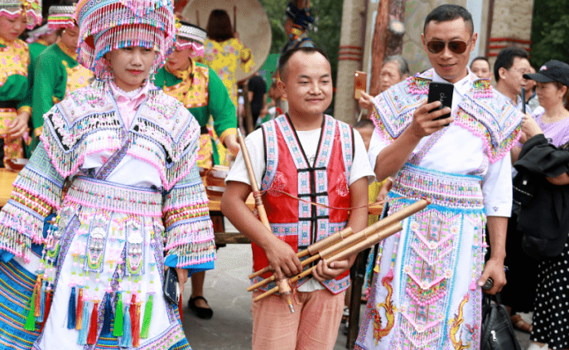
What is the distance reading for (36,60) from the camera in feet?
16.3

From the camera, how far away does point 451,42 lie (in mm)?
2662

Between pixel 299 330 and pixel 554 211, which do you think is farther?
pixel 554 211

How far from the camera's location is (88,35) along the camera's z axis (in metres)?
2.50

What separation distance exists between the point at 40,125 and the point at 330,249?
9.89 ft

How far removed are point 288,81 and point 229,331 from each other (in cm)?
270

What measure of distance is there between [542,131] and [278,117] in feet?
6.61

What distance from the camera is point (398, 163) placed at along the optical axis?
8.72 feet

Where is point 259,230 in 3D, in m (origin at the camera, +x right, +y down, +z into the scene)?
(-0.09, 0.20, 2.41)

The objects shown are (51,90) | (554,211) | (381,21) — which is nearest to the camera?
(554,211)

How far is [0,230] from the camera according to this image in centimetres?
245

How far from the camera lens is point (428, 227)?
9.06 feet

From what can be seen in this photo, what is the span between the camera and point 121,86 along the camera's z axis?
8.37 feet

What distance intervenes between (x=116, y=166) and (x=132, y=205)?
0.52 feet

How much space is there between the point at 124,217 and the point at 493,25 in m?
9.11

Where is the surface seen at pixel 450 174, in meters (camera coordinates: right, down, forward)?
(0.71, 0.00, 2.77)

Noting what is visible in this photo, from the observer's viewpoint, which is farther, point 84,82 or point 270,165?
point 84,82

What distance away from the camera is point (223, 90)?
14.8ft

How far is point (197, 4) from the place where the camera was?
702 cm

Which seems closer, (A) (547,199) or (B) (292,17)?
(A) (547,199)

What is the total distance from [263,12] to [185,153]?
5.13 meters

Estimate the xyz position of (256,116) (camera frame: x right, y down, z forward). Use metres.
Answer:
(-0.54, -1.12, 12.61)

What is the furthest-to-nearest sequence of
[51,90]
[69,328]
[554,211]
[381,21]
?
[381,21] → [51,90] → [554,211] → [69,328]
